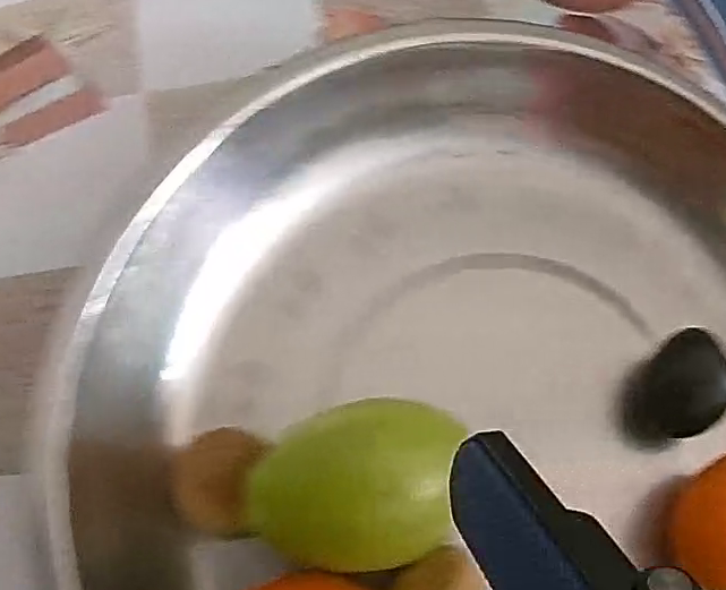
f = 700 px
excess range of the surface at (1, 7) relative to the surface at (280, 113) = 1.8 inches
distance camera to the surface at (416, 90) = 7.8 inches
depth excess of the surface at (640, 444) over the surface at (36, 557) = 1.1 inches
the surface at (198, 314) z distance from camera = 7.2 inches
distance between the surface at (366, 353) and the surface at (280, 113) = 2.7 inches
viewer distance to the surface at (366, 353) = 7.4 inches
